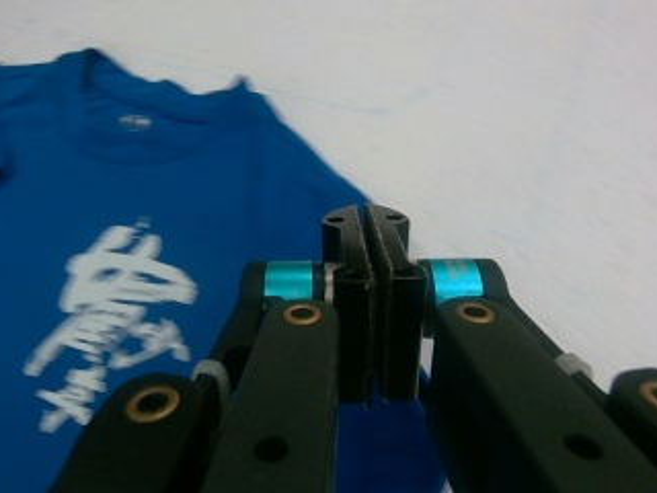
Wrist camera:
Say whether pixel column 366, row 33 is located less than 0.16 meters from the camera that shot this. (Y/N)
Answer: N.
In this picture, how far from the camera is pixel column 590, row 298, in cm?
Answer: Approximately 17.1 centimeters.
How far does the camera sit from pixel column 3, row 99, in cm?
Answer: Approximately 28.2 centimeters.
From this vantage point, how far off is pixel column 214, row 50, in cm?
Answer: Approximately 29.4 centimeters.
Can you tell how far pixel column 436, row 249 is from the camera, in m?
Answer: Approximately 0.190 meters.
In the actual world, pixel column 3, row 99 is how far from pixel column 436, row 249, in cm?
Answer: Approximately 29.0 centimeters.
